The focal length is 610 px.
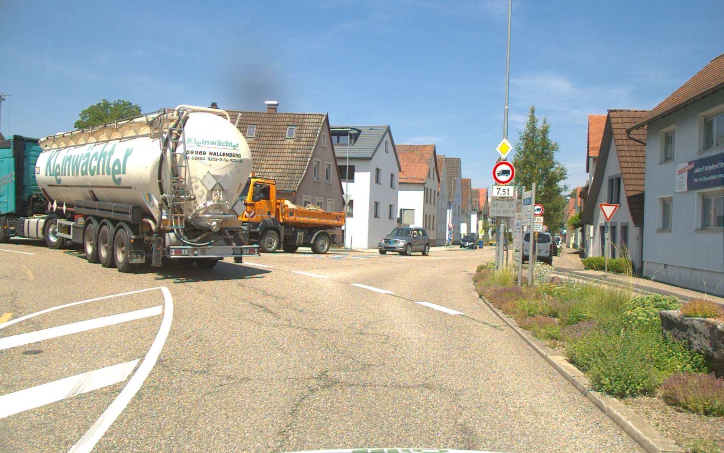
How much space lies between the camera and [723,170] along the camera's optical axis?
19.3m

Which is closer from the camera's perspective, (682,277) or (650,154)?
(682,277)

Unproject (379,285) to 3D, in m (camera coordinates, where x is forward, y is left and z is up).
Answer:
(14.21, -0.27, -1.39)

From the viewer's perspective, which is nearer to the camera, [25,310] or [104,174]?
[25,310]

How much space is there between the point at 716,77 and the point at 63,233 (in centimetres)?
2294

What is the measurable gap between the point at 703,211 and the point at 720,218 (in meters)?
0.69

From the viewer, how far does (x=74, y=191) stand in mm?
19139

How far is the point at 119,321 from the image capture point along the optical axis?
28.5ft

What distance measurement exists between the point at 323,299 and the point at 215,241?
3866 millimetres

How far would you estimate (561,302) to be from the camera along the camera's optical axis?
385 inches

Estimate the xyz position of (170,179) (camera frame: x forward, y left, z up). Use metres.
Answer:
(13.39, 4.34, 0.90)

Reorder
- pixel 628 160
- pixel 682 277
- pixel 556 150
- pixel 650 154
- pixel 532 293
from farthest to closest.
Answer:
1. pixel 556 150
2. pixel 628 160
3. pixel 650 154
4. pixel 682 277
5. pixel 532 293

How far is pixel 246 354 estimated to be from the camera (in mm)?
6824

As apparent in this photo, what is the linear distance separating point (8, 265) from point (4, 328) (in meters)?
9.66

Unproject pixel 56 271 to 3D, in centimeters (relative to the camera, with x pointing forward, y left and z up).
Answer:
(1530, 782, -116)

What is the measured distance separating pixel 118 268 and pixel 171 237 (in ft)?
11.7

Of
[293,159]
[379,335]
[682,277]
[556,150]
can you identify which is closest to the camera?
[379,335]

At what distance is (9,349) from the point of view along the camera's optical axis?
695cm

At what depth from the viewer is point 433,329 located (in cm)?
866

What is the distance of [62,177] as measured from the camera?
19883mm

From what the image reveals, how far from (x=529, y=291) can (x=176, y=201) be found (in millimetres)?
7610

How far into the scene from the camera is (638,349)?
5.94 metres

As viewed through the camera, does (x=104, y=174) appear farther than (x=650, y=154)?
No
